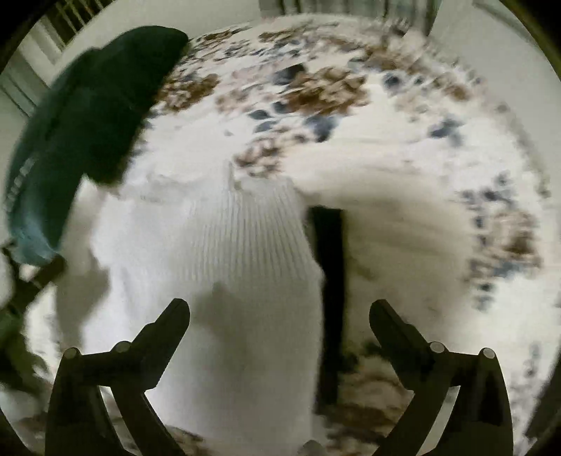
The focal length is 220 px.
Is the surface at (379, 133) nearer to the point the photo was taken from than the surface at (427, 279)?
nope

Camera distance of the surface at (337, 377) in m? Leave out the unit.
0.174

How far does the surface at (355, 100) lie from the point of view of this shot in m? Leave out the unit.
0.274

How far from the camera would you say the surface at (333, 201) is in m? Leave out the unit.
0.231

